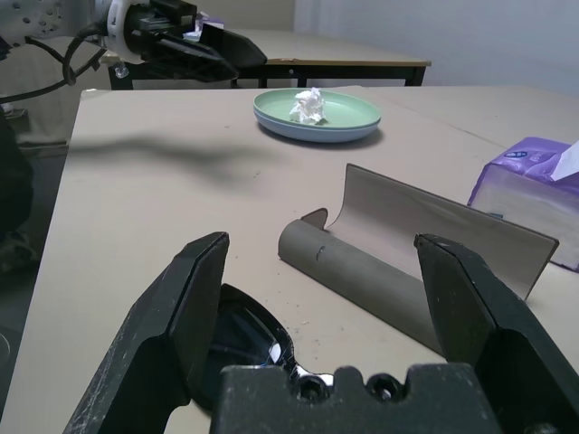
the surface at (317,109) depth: 50.5 cm
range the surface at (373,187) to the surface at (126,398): 24.5 cm
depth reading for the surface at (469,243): 25.0 cm
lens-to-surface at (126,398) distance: 6.6 cm
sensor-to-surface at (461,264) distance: 9.7 cm
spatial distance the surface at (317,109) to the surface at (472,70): 137.7 cm
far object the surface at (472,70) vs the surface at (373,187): the surface at (472,70)
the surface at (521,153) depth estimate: 30.3 cm
